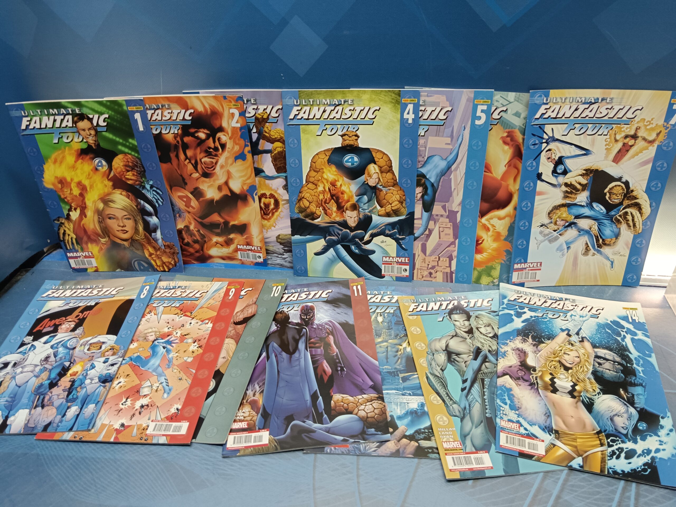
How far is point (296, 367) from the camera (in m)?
0.614
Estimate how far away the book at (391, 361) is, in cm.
60.6
